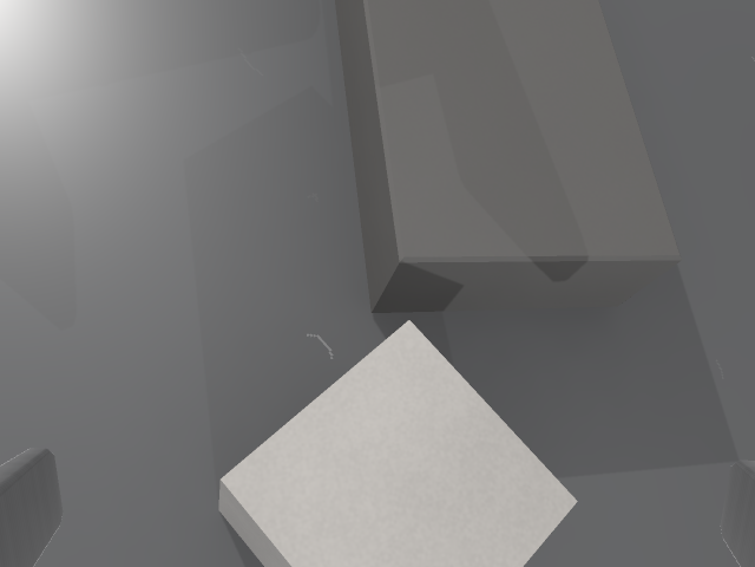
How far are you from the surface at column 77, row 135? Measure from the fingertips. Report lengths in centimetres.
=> Distance is 10.9 cm.
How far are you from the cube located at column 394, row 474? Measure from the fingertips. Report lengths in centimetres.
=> Distance is 0.4 cm.
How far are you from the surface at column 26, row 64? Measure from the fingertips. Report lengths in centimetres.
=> Distance is 13.1 cm.
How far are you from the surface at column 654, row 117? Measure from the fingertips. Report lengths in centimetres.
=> Distance is 14.6 cm.
